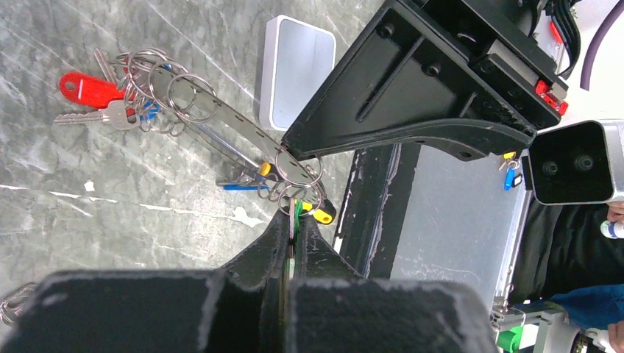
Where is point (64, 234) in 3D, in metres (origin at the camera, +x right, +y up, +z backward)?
(-0.181, -0.042, -0.231)

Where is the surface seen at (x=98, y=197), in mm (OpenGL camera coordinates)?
(-162, -14, -240)

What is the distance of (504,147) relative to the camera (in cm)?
16.5

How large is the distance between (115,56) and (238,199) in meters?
0.153

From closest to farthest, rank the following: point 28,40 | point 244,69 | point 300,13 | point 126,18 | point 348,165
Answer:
point 28,40, point 126,18, point 244,69, point 300,13, point 348,165

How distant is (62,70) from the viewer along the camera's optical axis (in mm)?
218

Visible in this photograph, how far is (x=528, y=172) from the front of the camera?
0.198 metres

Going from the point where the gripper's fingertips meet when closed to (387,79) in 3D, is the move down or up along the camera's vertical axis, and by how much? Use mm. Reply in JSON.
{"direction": "up", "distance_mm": 66}

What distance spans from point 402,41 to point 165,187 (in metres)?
0.215

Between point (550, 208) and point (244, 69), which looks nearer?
point (244, 69)

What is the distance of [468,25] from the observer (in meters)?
0.150

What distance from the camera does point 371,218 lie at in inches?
16.51

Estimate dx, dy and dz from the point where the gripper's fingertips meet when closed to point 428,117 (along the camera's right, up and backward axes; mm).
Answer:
(65, 48, -10)

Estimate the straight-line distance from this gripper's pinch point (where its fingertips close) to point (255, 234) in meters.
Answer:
0.187

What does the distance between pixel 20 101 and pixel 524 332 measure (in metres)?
1.009

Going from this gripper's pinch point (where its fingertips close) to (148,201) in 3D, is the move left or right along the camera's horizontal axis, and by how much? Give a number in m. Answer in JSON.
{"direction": "left", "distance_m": 0.128}

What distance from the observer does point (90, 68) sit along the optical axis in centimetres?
22.7

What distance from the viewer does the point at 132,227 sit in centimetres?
25.7

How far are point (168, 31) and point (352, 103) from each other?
18.8cm

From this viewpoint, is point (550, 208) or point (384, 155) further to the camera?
point (550, 208)

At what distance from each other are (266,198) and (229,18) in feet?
0.555

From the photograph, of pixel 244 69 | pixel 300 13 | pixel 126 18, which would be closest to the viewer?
pixel 126 18

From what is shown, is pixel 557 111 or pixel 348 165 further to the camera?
pixel 348 165

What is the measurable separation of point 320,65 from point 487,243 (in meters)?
0.526

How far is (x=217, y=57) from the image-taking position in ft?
0.914

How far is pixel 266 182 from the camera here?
315 millimetres

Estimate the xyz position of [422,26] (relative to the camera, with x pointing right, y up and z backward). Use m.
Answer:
(0.051, 0.070, -0.145)
